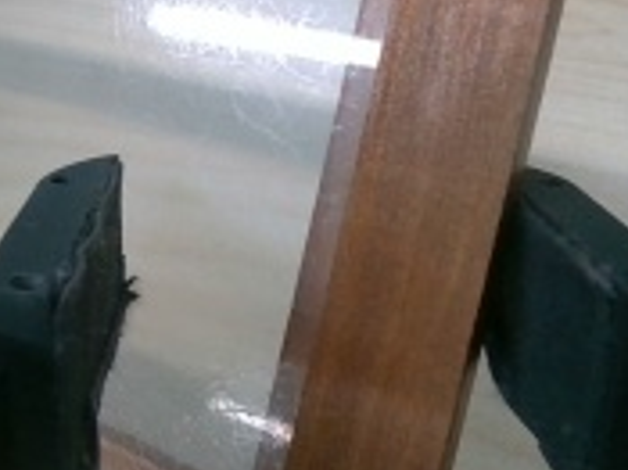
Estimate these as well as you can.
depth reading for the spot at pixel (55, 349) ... 6.9cm
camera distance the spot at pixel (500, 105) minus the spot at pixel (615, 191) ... -8.9cm
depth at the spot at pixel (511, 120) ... 8.5cm
